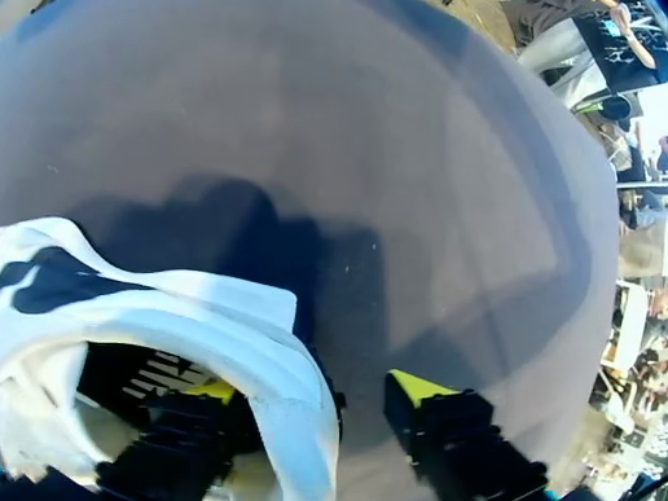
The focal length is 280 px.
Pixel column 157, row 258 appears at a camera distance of 13.6 centimeters.
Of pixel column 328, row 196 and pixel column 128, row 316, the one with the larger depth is pixel column 328, row 196.
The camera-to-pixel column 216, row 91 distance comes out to 14.3 centimeters.
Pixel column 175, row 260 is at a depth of 14.0 centimeters.
